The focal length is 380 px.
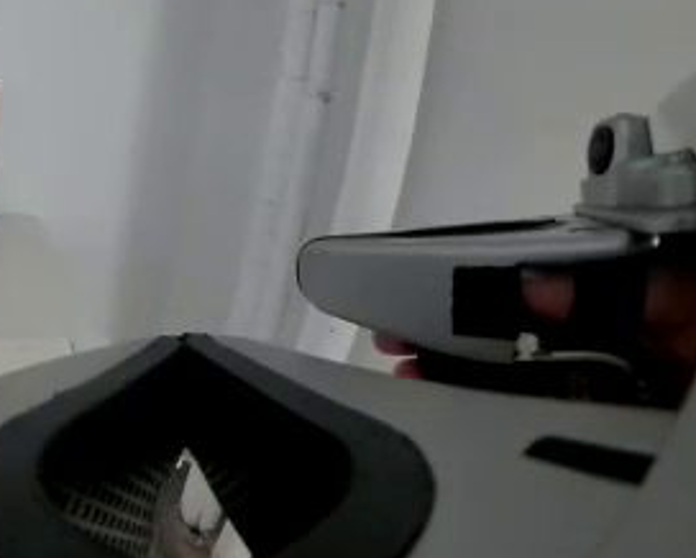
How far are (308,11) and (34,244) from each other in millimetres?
619

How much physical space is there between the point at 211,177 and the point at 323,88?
0.443m

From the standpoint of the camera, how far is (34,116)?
49.5cm

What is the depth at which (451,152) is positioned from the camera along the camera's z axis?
28.34 inches

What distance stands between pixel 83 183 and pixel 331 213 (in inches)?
19.68

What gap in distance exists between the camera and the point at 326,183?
62.9 cm

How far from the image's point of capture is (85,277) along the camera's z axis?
2.403 ft

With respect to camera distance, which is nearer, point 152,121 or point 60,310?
point 60,310

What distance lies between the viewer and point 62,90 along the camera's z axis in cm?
51.6

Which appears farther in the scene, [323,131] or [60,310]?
[323,131]

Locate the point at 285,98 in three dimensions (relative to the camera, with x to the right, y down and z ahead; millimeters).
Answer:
(-91, -300, 611)

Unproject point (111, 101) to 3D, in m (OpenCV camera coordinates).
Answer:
(-0.453, -0.339, 0.606)

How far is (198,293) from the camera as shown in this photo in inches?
40.11

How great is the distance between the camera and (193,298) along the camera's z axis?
1013 millimetres

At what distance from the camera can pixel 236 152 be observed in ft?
3.040

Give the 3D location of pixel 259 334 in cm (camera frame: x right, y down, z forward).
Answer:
(-15.6, 10.5, 73.9)

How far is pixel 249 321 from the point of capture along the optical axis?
0.748m

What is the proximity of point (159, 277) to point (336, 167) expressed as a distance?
55.5cm

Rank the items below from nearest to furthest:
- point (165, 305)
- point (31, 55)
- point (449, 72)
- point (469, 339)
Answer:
point (469, 339), point (31, 55), point (449, 72), point (165, 305)

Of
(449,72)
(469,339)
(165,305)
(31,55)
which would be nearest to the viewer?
(469,339)

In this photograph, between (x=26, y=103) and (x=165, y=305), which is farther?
(x=165, y=305)

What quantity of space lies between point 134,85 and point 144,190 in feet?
0.796

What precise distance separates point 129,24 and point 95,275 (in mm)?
570
